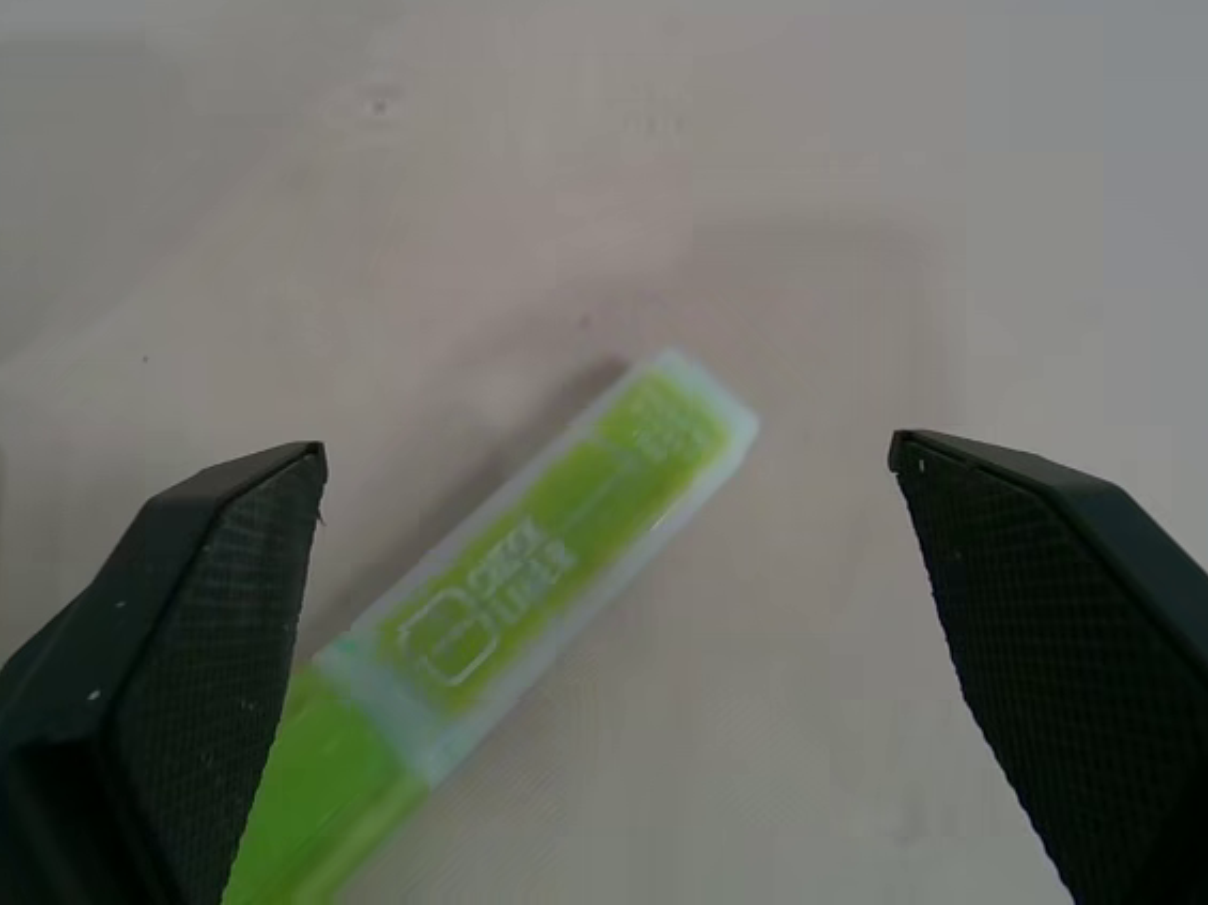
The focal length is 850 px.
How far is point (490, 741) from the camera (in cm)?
13.1
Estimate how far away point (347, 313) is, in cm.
16.7
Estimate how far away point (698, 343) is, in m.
0.17
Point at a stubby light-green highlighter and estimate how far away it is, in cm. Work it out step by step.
Location: (533, 583)
Edge pixels: (404, 577), (524, 692)
Apparent size = √((524 − 404)² + (692 − 577)²) = 166 px
Physical size ≈ 2.7 cm
Depth = focal length × physical size / apparent size = 850 × 2.7 / 166 = 13.8 cm
